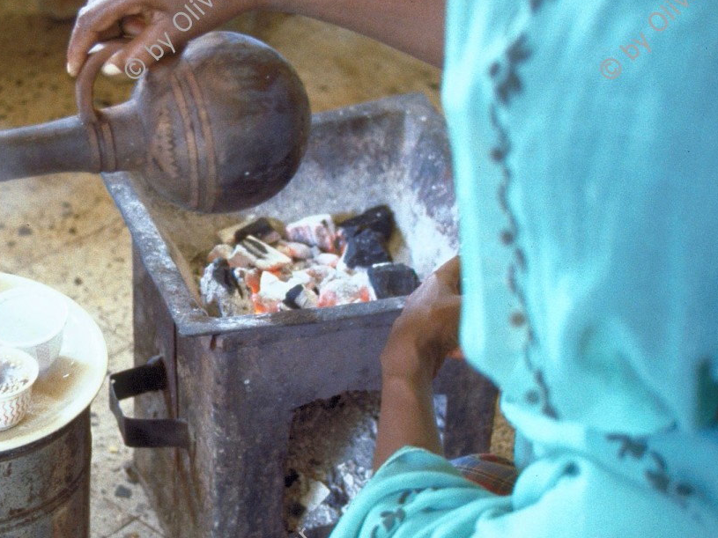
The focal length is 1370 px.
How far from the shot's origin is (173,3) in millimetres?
1892

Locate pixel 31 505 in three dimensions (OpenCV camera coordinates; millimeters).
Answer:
(-470, 341, 1931)

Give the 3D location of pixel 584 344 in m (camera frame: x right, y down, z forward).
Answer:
(0.18, 0.06, 1.15)

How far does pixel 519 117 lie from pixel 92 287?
2.39 m

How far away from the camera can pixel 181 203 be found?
1.96 meters

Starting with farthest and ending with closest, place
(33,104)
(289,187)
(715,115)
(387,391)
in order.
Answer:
(33,104)
(289,187)
(387,391)
(715,115)

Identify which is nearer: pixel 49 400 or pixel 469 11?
pixel 469 11

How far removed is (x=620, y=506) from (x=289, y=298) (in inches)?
50.4

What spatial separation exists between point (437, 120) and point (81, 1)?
232cm

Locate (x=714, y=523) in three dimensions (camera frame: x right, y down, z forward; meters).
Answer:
(0.30, 0.22, 1.21)

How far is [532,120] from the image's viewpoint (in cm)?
111

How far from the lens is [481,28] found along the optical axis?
1.15m

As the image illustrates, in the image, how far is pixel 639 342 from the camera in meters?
1.11

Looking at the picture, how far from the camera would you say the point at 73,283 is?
11.1ft

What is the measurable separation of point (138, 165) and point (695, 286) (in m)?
1.03

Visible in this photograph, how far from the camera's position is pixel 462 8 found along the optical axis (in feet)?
3.88

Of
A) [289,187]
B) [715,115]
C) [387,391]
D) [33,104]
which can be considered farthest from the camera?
[33,104]

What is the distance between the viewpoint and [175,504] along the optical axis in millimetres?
2534

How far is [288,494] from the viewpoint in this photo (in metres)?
2.56

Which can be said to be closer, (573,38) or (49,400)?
(573,38)

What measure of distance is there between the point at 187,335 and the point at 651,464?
3.29 ft

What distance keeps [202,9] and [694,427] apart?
1013 millimetres

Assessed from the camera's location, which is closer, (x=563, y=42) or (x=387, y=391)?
(x=563, y=42)
